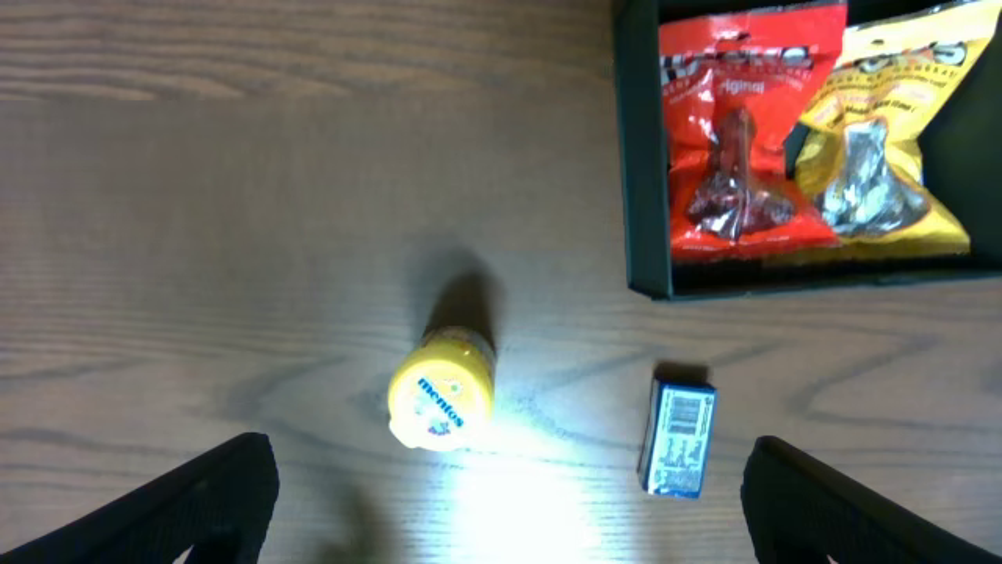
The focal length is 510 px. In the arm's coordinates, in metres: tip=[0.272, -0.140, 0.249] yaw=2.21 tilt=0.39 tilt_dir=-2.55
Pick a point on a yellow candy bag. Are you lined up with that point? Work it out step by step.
Yellow candy bag: pixel (910, 54)
Going straight down, the gripper lands at: (496, 306)
Offset right in the image ≈ 0.235 m
Offset up in the image ≈ 0.154 m
Image right, in the arm's axes = (cos(yaw), sin(yaw)) = (cos(2.21), sin(2.21)) = (-0.597, 0.803)
Image up, in the arm's axes = (-sin(yaw), cos(yaw)) = (-0.803, -0.597)
Move = offset right * image right + offset up * image up = 0.235 * (-0.597, 0.803) + 0.154 * (-0.803, -0.597) = (-0.264, 0.097) m
Goal = tip + move = (0.272, -0.140) + (-0.264, 0.097) = (0.008, -0.043) m
Distance to move = sqrt((-0.264)^2 + 0.097^2) = 0.281 m
Lined up (within 0.02 m)? 0.281 >= 0.02, so no
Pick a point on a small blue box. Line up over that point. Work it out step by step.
Small blue box: pixel (683, 404)
Going straight down, the gripper lands at: (496, 306)
Offset right in the image ≈ 0.124 m
Offset up in the image ≈ -0.061 m
Image right, in the arm's axes = (cos(yaw), sin(yaw)) = (cos(2.21), sin(2.21)) = (-0.597, 0.803)
Image up, in the arm's axes = (-sin(yaw), cos(yaw)) = (-0.803, -0.597)
Move = offset right * image right + offset up * image up = 0.124 * (-0.597, 0.803) + (-0.061) * (-0.803, -0.597) = (-0.025, 0.136) m
Goal = tip + move = (0.272, -0.140) + (-0.025, 0.136) = (0.247, -0.004) m
Distance to move = sqrt((-0.025)^2 + 0.136^2) = 0.138 m
Lined up before moving (within 0.02 m)? 0.138 >= 0.02, so no
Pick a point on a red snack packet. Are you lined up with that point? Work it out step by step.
Red snack packet: pixel (749, 60)
Going straight down, the gripper lands at: (496, 306)
Offset right in the image ≈ 0.144 m
Offset up in the image ≈ 0.150 m
Image right, in the arm's axes = (cos(yaw), sin(yaw)) = (cos(2.21), sin(2.21)) = (-0.597, 0.803)
Image up, in the arm's axes = (-sin(yaw), cos(yaw)) = (-0.803, -0.597)
Move = offset right * image right + offset up * image up = 0.144 * (-0.597, 0.803) + 0.150 * (-0.803, -0.597) = (-0.206, 0.026) m
Goal = tip + move = (0.272, -0.140) + (-0.206, 0.026) = (0.066, -0.114) m
Distance to move = sqrt((-0.206)^2 + 0.026^2) = 0.208 m
Lined up (within 0.02 m)? 0.208 >= 0.02, so no
